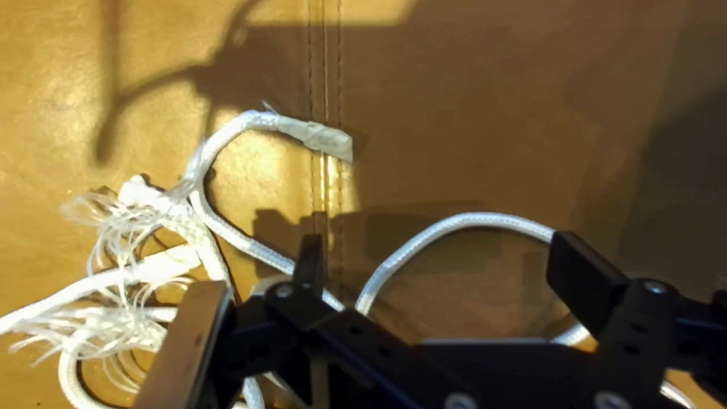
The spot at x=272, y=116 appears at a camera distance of 169 mm.
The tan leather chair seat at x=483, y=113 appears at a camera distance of 170 mm.
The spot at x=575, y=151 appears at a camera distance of 169 mm.
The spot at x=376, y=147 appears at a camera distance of 173 mm.
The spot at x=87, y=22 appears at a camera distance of 166 mm.
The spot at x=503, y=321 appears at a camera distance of 182 mm.
